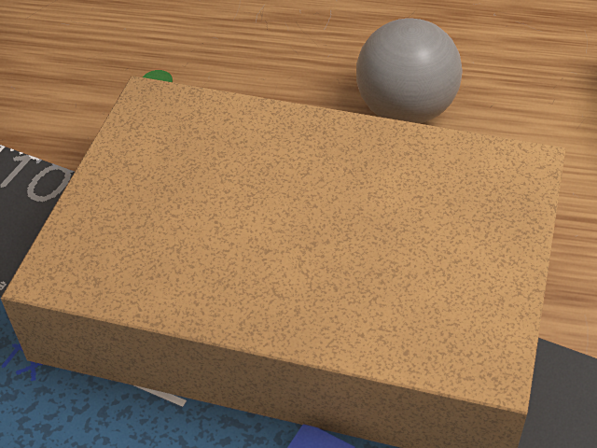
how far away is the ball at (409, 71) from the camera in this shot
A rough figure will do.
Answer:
About 50 centimeters.
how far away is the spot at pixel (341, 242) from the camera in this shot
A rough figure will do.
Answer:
About 43 centimeters.
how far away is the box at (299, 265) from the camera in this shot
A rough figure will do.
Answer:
About 42 centimeters.
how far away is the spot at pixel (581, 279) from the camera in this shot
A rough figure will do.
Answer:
About 47 centimeters.
